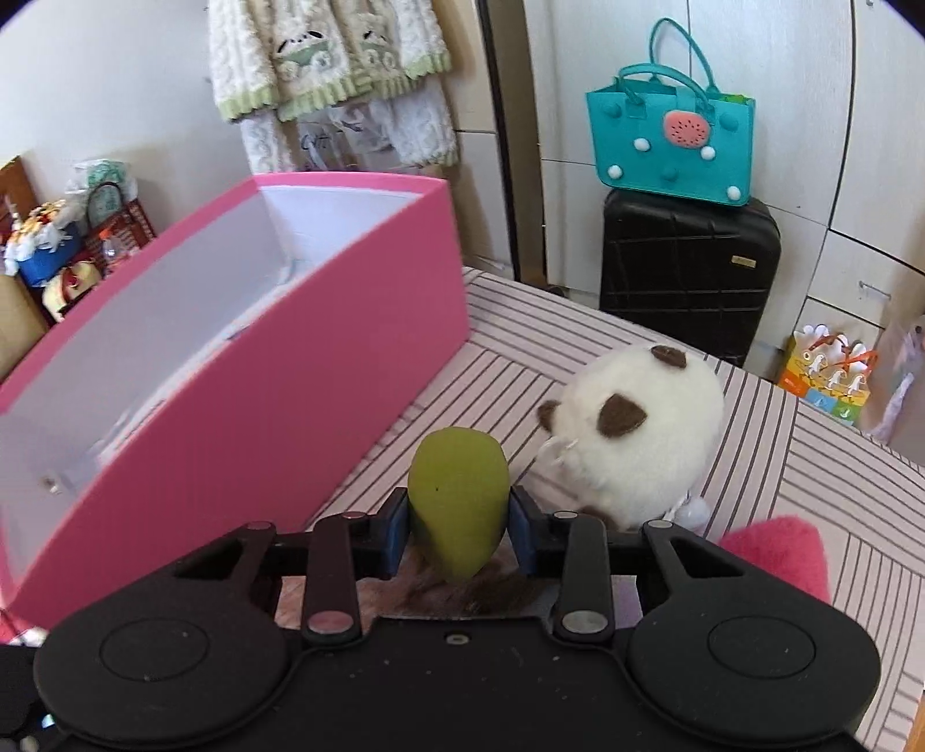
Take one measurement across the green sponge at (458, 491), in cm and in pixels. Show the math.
Actual size ≈ 5.4 cm
Opposite edges: (458, 427), (458, 581)
Size in the image = 581 - 427 = 154 px
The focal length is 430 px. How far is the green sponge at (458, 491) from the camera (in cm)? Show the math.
Distance from the camera = focal length · actual size / size in the image = 430 · 5.4 / 154 = 15.1 cm
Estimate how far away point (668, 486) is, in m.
0.15
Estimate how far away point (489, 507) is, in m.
0.14
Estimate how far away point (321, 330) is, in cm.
16.9
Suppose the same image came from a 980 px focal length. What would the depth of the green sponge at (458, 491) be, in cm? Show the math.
Distance from the camera = focal length · actual size / size in the image = 980 · 5.4 / 154 = 34.4 cm
